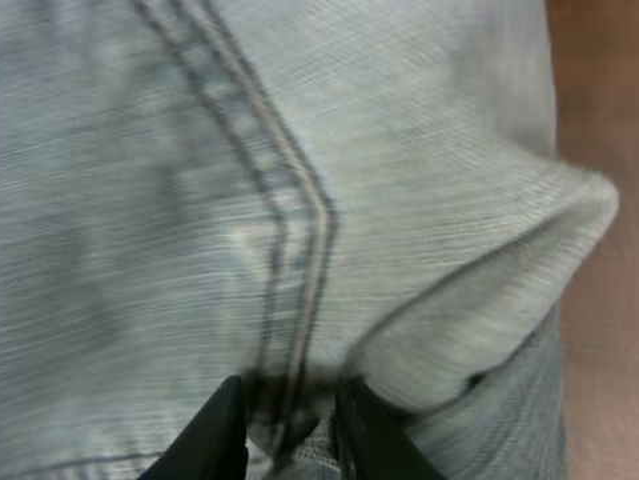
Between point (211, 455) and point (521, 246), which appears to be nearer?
point (211, 455)

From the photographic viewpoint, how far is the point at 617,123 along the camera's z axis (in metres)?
0.10

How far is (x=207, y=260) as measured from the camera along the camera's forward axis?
0.12 metres

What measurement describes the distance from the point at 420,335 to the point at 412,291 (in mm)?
10

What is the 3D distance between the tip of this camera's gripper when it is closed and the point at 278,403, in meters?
0.01

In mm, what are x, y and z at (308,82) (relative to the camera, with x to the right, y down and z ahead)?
(-3, -40, 110)

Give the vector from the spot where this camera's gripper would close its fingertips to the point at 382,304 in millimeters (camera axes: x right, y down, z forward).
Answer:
(19, -19, 10)

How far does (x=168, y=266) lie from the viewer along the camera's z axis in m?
0.12

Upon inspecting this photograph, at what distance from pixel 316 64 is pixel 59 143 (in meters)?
0.08

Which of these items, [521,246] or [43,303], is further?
[43,303]

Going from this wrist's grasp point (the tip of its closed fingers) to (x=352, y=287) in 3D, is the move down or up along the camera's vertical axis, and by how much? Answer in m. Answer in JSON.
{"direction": "up", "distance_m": 0.023}

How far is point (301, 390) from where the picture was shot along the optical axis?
106 millimetres

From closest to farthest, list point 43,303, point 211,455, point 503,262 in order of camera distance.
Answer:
point 211,455 < point 503,262 < point 43,303

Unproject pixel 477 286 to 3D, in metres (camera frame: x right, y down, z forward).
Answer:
(0.037, 0.011, 0.102)

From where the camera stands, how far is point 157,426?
123mm

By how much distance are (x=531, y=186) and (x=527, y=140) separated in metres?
0.01

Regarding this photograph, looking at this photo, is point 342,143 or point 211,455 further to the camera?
point 342,143

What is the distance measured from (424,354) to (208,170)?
0.07m

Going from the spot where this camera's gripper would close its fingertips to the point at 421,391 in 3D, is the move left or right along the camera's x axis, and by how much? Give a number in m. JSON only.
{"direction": "right", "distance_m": 0.027}

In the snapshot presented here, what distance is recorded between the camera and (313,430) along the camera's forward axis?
103 mm

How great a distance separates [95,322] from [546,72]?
0.14 m

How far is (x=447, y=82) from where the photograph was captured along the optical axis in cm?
10.5

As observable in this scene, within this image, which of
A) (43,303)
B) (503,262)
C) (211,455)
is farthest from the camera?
(43,303)

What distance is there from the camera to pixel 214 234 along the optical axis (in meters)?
0.12

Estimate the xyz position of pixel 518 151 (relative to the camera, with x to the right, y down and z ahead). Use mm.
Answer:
(47, -21, 103)

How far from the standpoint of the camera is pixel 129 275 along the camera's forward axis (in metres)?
0.12
